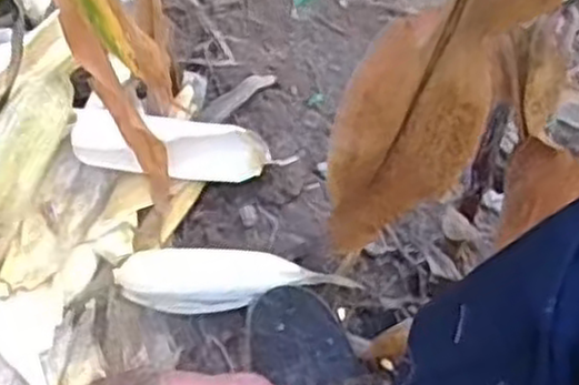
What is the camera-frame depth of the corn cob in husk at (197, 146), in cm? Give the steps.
Edge pixels: (70, 133), (295, 160)
True span across the line of sight ≈ 24.3 cm
Span in pixels = √((295 − 70)² + (160 − 133)²) = 227 px
Focal length ≈ 850 px
Depth = focal length × true span / span in pixels = 850 × 24.3 / 227 = 91.0 cm
